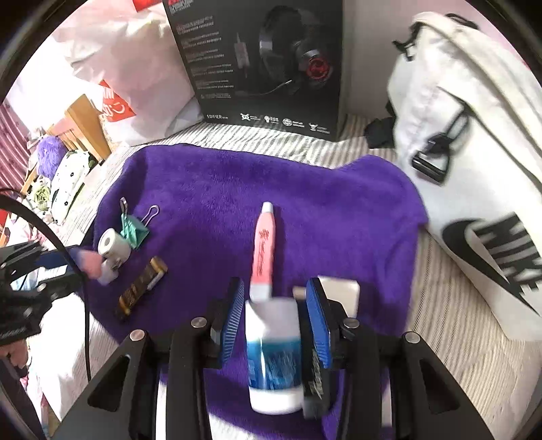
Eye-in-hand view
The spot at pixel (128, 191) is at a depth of two hundred eighteen millimetres.
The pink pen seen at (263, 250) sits one hundred sixty-five millimetres from the camera.
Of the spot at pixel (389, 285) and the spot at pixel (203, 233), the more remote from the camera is the spot at pixel (203, 233).
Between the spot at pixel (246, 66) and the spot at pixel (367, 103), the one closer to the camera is the spot at pixel (246, 66).
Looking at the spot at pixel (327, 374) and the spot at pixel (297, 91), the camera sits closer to the spot at pixel (327, 374).
